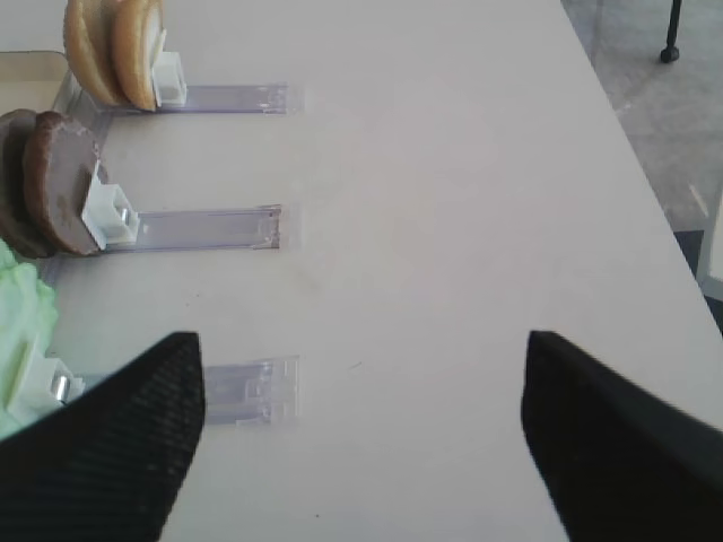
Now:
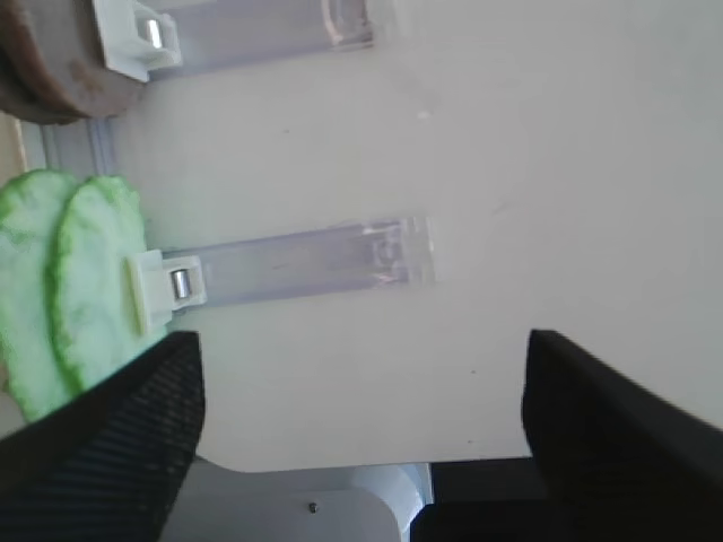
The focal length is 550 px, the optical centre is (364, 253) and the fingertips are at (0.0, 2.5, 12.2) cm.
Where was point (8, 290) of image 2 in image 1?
out of view
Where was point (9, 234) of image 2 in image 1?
out of view
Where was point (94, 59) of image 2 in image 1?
[75, 207]
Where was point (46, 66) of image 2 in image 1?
[45, 184]
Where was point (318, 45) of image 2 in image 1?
[240, 244]
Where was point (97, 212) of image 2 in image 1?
[26, 285]
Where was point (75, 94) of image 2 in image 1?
[53, 212]
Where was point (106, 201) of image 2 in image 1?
[35, 287]
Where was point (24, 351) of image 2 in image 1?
out of view
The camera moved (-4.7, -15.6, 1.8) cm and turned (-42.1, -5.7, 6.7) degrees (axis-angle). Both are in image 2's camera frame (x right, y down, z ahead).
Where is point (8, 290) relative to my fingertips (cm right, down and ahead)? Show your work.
Same point in image 1: out of view, so can't triangulate
Depth: about 18.3 cm
Right of the camera = (x - centre x) * depth / focal length = (8 - 364) * 18.3 / 550 = -11.8 cm
Down from the camera = (y - centre y) * depth / focal length = (290 - 253) * 18.3 / 550 = 1.2 cm
From the fingertips = (right, down, depth) - fingertips = (-11.8, 1.2, 18.3) - (0.0, 2.5, 12.2) = (-11.8, -1.3, 6.1) cm
Between the fingers? no
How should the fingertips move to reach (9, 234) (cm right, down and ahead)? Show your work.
Same point in image 1: out of view, so can't triangulate
Depth: about 18.9 cm
Right of the camera = (x - centre x) * depth / focal length = (9 - 364) * 18.9 / 550 = -12.2 cm
Down from the camera = (y - centre y) * depth / focal length = (234 - 253) * 18.9 / 550 = -0.7 cm
From the fingertips = (right, down, depth) - fingertips = (-12.2, -0.7, 18.9) - (0.0, 2.5, 12.2) = (-12.2, -3.2, 6.7) cm
Between the fingers? no
